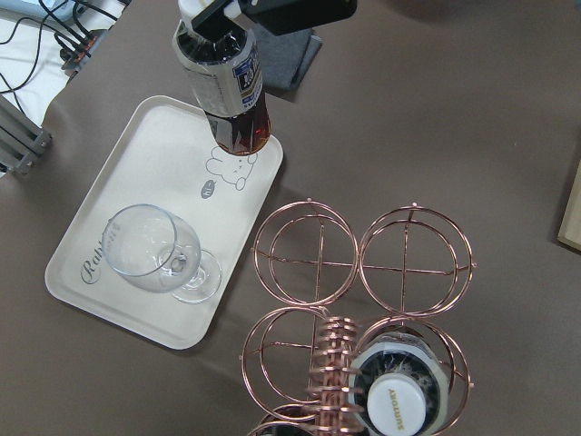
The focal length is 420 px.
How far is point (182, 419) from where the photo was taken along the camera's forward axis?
0.493 m

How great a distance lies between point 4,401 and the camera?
19.61 inches

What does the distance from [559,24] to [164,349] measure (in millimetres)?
743

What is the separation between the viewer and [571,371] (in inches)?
19.94

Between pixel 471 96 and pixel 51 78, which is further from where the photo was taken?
pixel 51 78

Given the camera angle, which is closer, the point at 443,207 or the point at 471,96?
the point at 443,207

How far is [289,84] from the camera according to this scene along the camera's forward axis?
598 mm

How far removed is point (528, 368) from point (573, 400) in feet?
0.198

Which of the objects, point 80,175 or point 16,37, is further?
point 16,37

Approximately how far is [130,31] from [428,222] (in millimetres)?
525

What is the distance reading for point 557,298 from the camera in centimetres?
53.2

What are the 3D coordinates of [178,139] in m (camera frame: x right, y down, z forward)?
(-0.158, -0.114, 0.593)

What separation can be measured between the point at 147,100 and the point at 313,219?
0.958 ft

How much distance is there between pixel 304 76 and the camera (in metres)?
0.624

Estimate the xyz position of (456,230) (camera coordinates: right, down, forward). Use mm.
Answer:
(218, 13, 557)

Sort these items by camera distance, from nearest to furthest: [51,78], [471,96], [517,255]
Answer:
[517,255]
[471,96]
[51,78]

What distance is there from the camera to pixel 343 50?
2.087ft

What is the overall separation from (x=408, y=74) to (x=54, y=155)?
518mm

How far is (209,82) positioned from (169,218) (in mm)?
119

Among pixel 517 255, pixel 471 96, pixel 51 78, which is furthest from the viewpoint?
pixel 51 78

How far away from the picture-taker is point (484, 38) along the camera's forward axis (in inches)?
25.25

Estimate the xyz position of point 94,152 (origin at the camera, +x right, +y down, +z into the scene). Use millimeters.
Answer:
(-273, -95, 587)

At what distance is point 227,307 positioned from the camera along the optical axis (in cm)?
53.0
